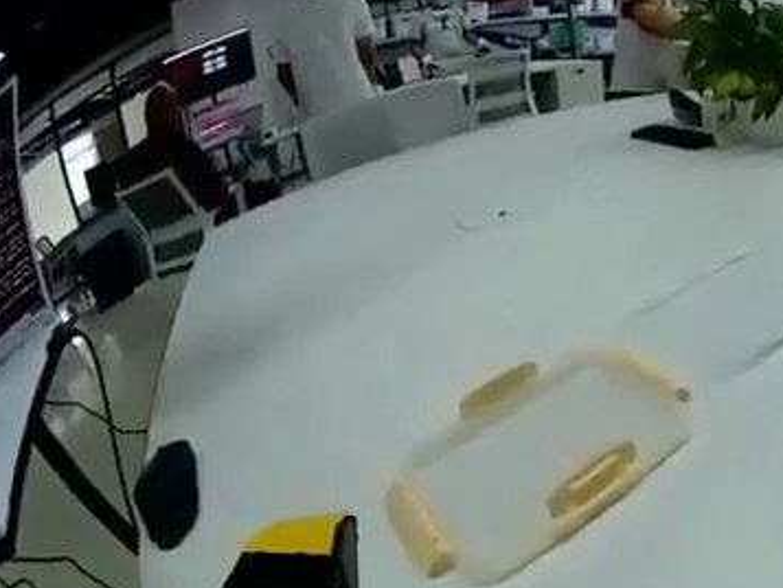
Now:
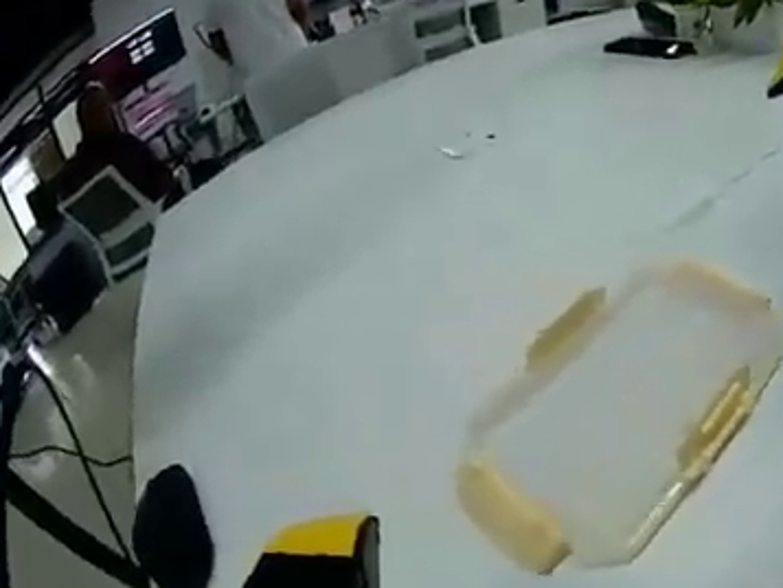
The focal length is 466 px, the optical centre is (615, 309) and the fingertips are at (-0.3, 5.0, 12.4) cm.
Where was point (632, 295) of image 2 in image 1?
[570, 373]
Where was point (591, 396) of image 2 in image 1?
[507, 449]
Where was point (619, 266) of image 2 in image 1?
[564, 345]
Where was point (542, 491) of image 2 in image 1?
[449, 517]
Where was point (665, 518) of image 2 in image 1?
[538, 555]
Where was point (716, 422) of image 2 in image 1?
[588, 484]
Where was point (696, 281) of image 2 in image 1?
[627, 368]
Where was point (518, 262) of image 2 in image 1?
[487, 331]
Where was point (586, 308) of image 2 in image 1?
[517, 378]
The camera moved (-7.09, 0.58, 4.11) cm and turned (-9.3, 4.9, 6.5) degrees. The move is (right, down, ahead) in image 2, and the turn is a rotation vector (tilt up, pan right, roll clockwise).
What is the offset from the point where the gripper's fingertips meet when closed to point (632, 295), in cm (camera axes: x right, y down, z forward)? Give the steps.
Same point in image 1: (570, 373)
Lens distortion: small
Corrected for the turn = (570, 373) rotated by (9.3, -4.9, -6.5) degrees = (533, 304)
Parallax in x = 533 - 632 = -99 px
Pixels from centre = 533 - 615 = -82 px
Depth = (focal length · move right - pixels from centre · move ahead) / parallax = (466 · (-7.09) - (-82) · 4.11) / (-99) = (-3303.94 - (-337.02)) / (-99) = -2966.92 / (-99) = 30.0 cm
Right of the camera = (x - centre x) · depth / focal length = (632 - 615) · 30.0 / 466 = 1.1 cm
Down from the camera = (y - centre y) · depth / focal length = (295 - 309) · 30.0 / 466 = -0.9 cm
From the fingertips = (right, down, depth) - fingertips = (1.1, -0.9, 30.0) - (-0.3, 5.0, 12.4) = (1.4, -5.9, 17.6) cm
Would the fingertips close on that exact spot? no
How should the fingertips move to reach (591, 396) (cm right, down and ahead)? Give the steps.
Same point in image 1: (507, 449)
Lens distortion: small
Corrected for the turn = (507, 449) rotated by (9.3, -4.9, -6.5) degrees = (481, 385)
Parallax in x = 481 - 591 = -110 px
Pixels from centre = 481 - 615 = -134 px
Depth = (focal length · move right - pixels from centre · move ahead) / parallax = (466 · (-7.09) - (-134) · 4.11) / (-110) = (-3303.94 - (-550.74)) / (-110) = -2753.2 / (-110) = 25.0 cm
Right of the camera = (x - centre x) · depth / focal length = (591 - 615) · 25.0 / 466 = -1.3 cm
Down from the camera = (y - centre y) · depth / focal length = (396 - 309) · 25.0 / 466 = 4.7 cm
From the fingertips = (right, down, depth) - fingertips = (-1.3, 4.7, 25.0) - (-0.3, 5.0, 12.4) = (-1.0, -0.3, 12.6) cm
Would the fingertips close on that exact spot? no
